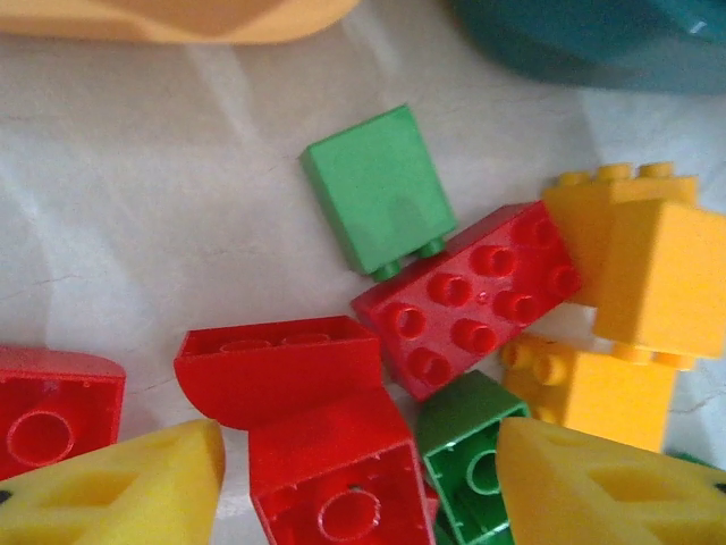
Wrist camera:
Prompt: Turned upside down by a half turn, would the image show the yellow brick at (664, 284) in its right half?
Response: no

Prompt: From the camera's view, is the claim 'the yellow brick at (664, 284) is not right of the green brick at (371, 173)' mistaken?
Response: yes

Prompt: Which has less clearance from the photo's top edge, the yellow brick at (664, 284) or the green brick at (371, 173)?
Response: the green brick

